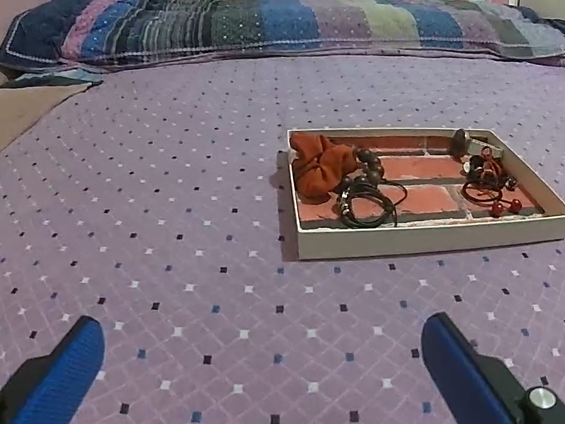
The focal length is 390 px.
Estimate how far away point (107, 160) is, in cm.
58.4
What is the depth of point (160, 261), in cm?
37.7
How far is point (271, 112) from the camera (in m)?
0.713
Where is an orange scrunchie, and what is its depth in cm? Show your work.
Position in the image: (320, 166)
Endpoints: (293, 169), (357, 162)
Apparent span = √((357 − 293)² + (169 − 162)²) = 64 px
Physical span ≈ 7.8 cm
Depth = focal length × physical span / apparent span = 390 × 7.8 / 64 = 47.5 cm
